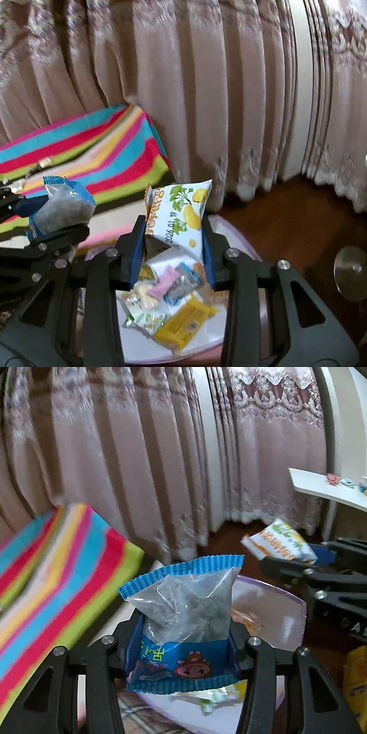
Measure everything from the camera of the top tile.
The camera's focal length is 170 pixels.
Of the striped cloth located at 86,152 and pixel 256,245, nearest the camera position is the striped cloth located at 86,152.
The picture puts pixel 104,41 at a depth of 16.6 inches.
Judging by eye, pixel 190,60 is 23.0 inches from the camera.
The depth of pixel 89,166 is 21.1 inches.
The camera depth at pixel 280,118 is 33.8 inches.
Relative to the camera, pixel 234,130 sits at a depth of 33.6 inches.
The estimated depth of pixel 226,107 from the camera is 28.2 inches.
